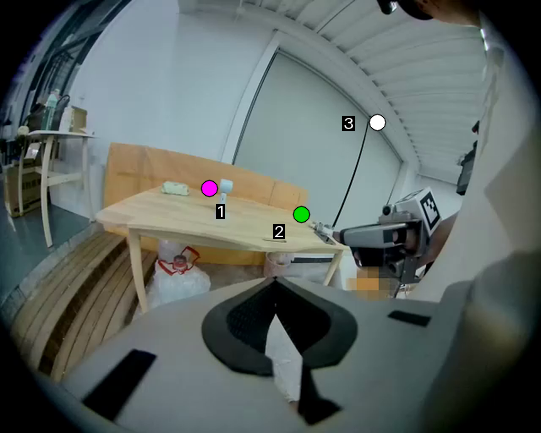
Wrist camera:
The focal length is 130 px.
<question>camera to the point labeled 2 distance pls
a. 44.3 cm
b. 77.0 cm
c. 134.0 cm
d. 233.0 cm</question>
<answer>c</answer>
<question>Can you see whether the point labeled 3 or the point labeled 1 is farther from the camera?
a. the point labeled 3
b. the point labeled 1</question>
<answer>a</answer>
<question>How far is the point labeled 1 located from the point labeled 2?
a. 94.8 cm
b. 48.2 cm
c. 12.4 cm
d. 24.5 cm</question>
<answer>a</answer>
